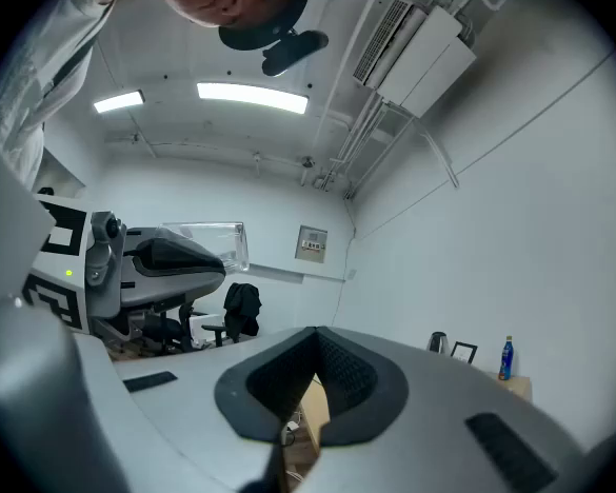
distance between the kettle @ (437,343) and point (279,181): 2.81 metres
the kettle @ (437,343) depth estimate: 0.70 metres
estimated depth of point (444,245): 0.96 metres
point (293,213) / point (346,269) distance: 1.21 metres
